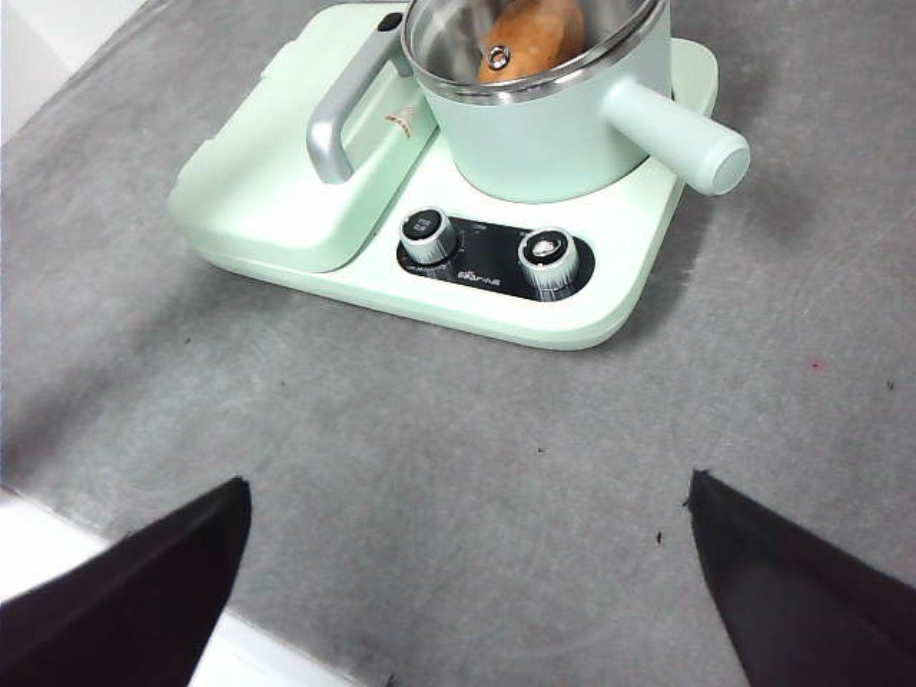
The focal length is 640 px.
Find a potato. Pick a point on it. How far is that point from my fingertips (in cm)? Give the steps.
Where the fingertips would meet: pixel (474, 496), depth ~ 12.3 cm
Potato: pixel (533, 37), depth ~ 38.2 cm
Forward = object depth - fingertip depth = 38.2 - 12.3 = 25.9 cm
Right of the fingertips ~ 3.6 cm
Down from the fingertips ~ -20.9 cm
Total distance = sqrt(forward**2 + right**2 + down**2) = sqrt(25.9**2 + 3.6**2 + (-20.9)**2) = 33.5 cm
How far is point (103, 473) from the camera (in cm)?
47.1
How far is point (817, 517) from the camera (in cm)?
32.7
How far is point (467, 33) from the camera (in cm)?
41.0
